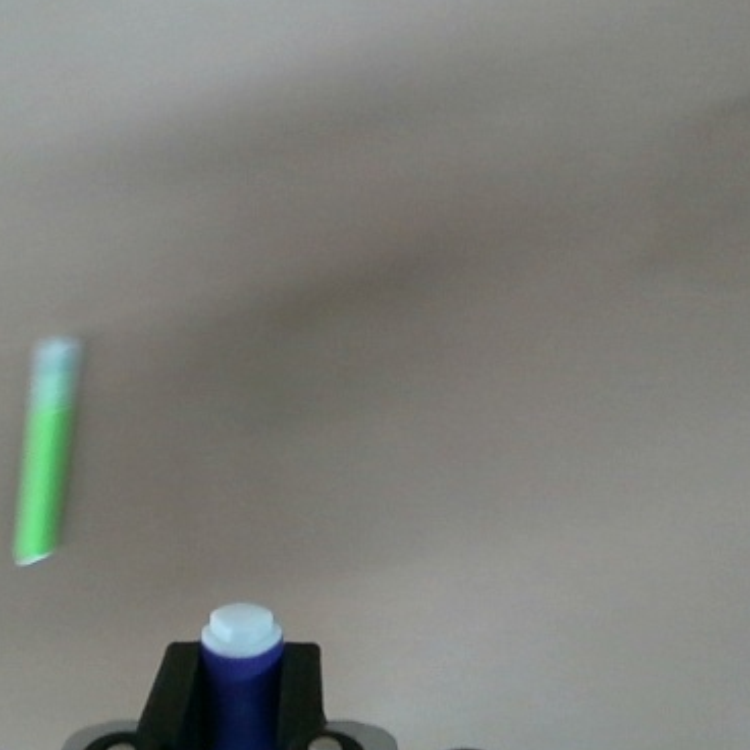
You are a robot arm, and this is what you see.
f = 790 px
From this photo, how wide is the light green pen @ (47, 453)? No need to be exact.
Something like 25 millimetres.
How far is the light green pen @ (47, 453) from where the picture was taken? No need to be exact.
That's 408 millimetres.
